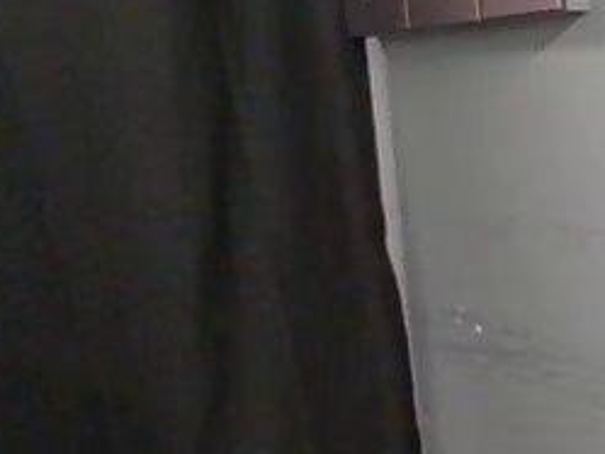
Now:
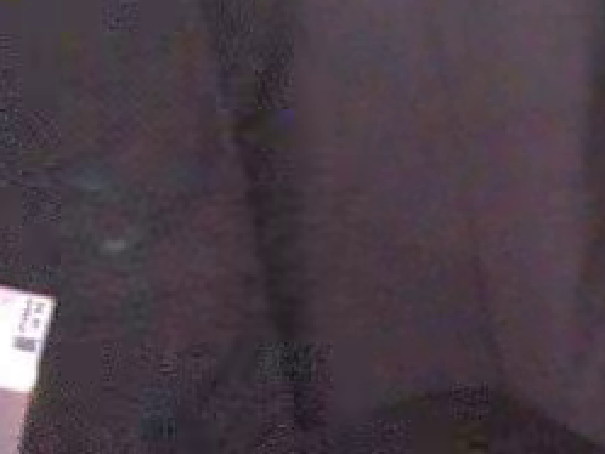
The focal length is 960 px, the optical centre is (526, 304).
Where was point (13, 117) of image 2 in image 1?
out of view
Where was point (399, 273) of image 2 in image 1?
[15, 442]
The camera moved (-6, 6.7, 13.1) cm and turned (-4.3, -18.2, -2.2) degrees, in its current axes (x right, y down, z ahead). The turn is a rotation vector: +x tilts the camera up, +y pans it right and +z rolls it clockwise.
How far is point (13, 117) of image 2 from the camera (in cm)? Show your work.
In image 1: out of view, so can't triangulate
Depth ≈ 64.1 cm
